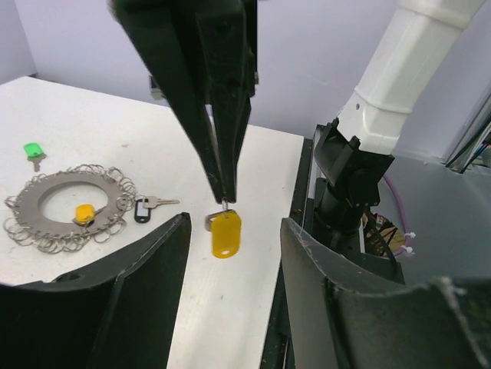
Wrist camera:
Which side of the yellow key near (84,211), left or right in the camera view, faces away from the yellow-tagged key near (227,223)?
=> left
With +z pointing forward from the camera, does the yellow-tagged key near (227,223) have the greater z coordinate compared with the yellow key near (84,211)?
=> no
If this photo were printed across a two-page spread, which page would the yellow key near (84,211) be on, right or left?
=> left
